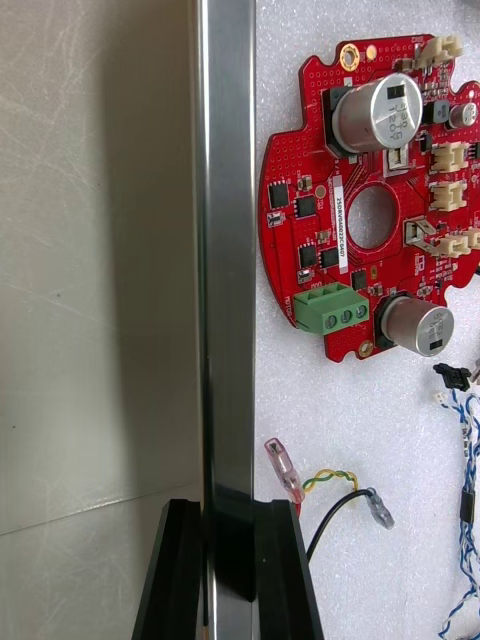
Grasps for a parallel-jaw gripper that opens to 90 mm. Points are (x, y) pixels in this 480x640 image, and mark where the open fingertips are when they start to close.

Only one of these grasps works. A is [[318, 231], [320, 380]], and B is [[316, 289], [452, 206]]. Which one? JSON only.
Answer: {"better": "A", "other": "finger_hits_object"}

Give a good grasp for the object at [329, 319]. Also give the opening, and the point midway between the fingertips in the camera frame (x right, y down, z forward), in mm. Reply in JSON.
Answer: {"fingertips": [[323, 350], [333, 264]], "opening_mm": 30, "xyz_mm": [34, -4, 137]}

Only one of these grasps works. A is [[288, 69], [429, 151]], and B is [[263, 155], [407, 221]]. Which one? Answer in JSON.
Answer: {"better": "A", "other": "misses"}

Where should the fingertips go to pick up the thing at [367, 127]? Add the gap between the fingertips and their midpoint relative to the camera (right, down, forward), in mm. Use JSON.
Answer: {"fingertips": [[348, 47], [377, 187]], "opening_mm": 43, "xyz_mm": [42, -64, 126]}

